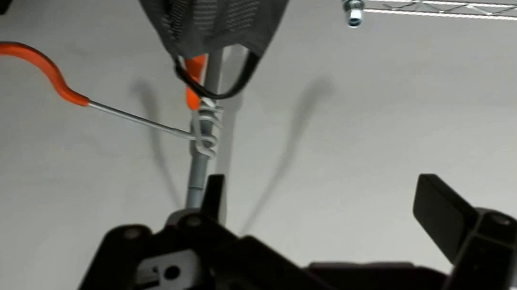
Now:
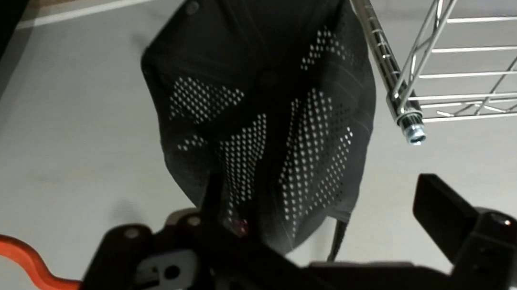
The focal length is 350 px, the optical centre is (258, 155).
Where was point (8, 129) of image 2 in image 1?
[50, 5]
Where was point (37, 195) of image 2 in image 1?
[71, 64]
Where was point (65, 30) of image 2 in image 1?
out of view
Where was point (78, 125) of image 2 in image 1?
[109, 8]
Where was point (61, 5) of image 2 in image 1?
out of view
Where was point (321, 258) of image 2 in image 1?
[293, 142]
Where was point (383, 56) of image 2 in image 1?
out of view
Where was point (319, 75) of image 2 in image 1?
out of view
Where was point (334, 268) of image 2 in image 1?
on the gripper
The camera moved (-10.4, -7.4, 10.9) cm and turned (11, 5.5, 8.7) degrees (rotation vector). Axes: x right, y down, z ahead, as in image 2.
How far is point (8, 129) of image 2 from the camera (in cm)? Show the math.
Match in image 1: (50, 5)
Lens distortion: small
Corrected for the turn = (50, 5) rotated by (-11, -5.5, -8.7) degrees = (-1, 107)
Parallax in y = 107 - 129 = -22 px
Pixels from centre = 107 - 155 = -48 px
Depth = (focal length × move down - pixels from centre × move ahead) / parallax = (350 × (-7.4) - (-48) × 10.9) / (-22) = (-2590 - (-523.2)) / (-22) = -2066.8 / (-22) = 93.9 cm
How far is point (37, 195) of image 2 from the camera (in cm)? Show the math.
Match in image 1: (71, 64)
Lens distortion: small
Corrected for the turn = (71, 64) rotated by (-11, -5.5, -8.7) degrees = (23, 162)
Parallax in y = 162 - 195 = -33 px
Pixels from centre = 162 - 155 = 7 px
Depth = (focal length × move down - pixels from centre × move ahead) / parallax = (350 × (-7.4) - 7 × 10.9) / (-33) = (-2590 - 76.3) / (-33) = -2666.3 / (-33) = 80.8 cm
